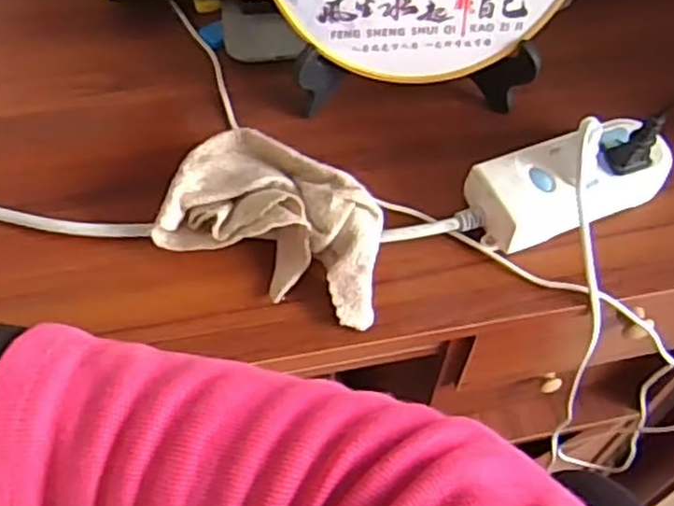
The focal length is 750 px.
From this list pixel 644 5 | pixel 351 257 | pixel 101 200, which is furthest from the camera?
pixel 644 5

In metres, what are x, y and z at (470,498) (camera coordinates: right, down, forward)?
(0.044, 0.080, 0.242)

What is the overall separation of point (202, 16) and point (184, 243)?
212 mm

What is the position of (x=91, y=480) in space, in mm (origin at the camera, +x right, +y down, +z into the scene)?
(-86, 79, 263)

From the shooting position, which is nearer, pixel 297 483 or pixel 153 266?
pixel 297 483

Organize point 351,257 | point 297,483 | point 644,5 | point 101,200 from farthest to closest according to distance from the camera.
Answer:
point 644,5, point 101,200, point 351,257, point 297,483

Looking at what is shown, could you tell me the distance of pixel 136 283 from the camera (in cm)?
42.2

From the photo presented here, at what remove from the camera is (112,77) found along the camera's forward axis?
526 mm

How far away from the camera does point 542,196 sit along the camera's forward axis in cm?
43.8

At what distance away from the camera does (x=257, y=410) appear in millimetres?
267

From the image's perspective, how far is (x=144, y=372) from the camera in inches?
11.00

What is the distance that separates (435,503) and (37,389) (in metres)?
0.14

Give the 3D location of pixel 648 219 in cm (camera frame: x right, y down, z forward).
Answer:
(19.8, -2.1, 47.3)

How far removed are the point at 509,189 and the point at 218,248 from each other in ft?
0.56

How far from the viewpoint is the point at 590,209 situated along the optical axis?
1.441 ft

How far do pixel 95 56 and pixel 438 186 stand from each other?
0.854ft

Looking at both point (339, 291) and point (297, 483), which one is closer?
point (297, 483)

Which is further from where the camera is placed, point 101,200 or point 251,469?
point 101,200

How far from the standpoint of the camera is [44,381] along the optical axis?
0.893ft

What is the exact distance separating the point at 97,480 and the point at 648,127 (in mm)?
347

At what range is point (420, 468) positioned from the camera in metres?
0.25

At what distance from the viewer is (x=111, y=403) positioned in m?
0.27

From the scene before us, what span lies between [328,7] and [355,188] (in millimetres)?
113
